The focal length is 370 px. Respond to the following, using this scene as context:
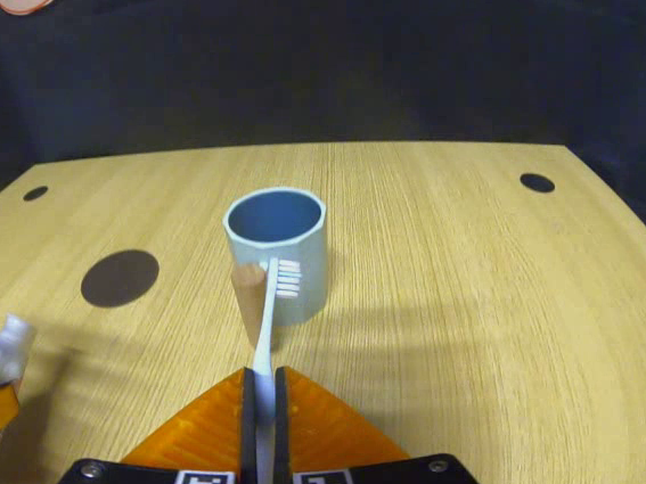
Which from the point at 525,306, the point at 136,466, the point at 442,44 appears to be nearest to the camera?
the point at 136,466

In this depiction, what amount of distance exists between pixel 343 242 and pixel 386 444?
1.010 ft

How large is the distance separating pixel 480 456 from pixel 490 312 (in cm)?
14.6

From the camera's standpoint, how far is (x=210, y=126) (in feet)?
1.849

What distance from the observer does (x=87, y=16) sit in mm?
384

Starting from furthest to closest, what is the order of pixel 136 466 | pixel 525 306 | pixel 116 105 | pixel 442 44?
pixel 116 105
pixel 442 44
pixel 525 306
pixel 136 466

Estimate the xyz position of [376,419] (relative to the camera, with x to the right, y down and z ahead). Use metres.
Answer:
(0.043, 0.141, 0.228)

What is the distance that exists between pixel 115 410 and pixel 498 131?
64.4cm

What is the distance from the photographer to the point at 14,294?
0.315 meters

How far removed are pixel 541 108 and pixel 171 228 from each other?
0.587 meters

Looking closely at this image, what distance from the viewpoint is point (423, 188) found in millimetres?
468

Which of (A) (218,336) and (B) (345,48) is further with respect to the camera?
(B) (345,48)

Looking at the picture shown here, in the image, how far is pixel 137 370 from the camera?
257 mm

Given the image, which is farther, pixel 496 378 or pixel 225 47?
pixel 225 47

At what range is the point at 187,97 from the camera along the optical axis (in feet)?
1.699

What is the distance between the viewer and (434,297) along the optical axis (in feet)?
1.050

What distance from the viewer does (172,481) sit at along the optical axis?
0.062m

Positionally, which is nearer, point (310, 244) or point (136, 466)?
point (136, 466)

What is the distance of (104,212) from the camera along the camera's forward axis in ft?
1.487

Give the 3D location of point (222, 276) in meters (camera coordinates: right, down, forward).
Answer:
(-0.098, 0.039, 0.351)

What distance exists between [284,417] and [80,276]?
35.7 centimetres

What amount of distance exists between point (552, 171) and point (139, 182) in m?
0.658

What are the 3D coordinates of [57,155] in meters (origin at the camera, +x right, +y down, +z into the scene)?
(-0.572, -0.210, 0.619)
